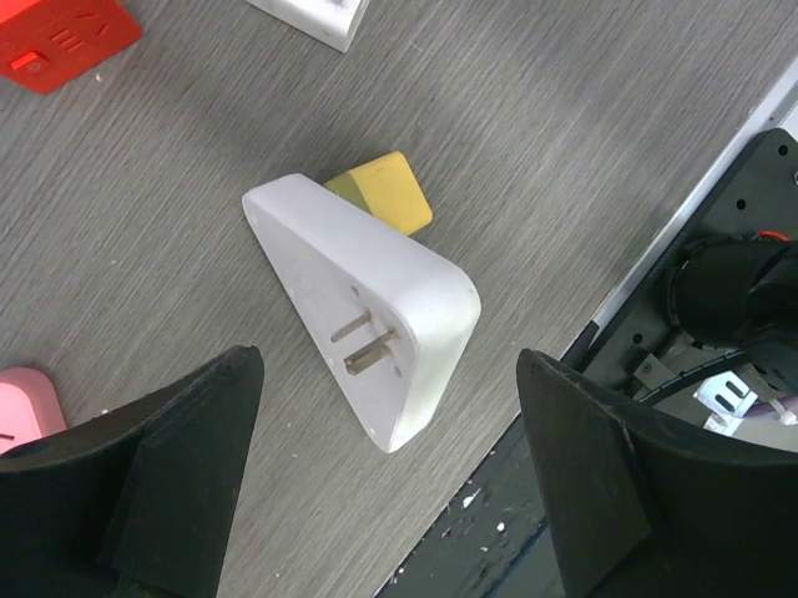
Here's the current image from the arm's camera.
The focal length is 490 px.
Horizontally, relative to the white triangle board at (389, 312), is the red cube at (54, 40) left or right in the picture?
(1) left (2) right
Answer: (1) left
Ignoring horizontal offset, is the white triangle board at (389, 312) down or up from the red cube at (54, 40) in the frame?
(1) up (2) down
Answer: (2) down
